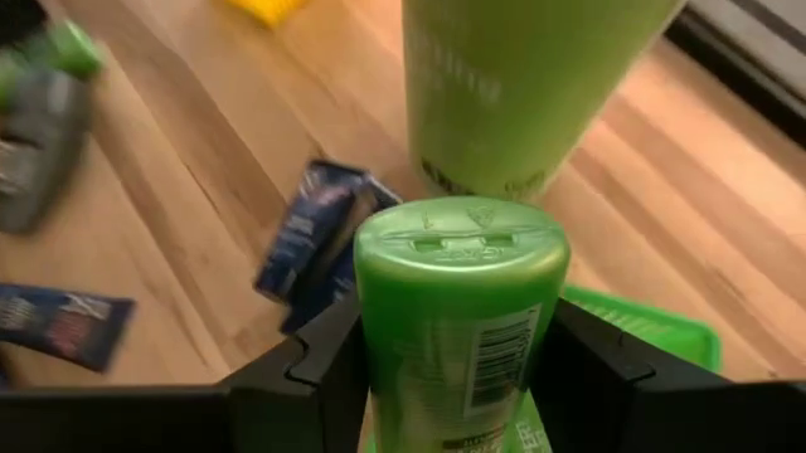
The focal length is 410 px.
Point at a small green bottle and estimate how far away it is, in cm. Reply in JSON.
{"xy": [460, 316], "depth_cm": 6.5}
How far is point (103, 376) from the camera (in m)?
0.25
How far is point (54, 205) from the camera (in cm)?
28.4
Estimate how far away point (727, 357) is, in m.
0.25
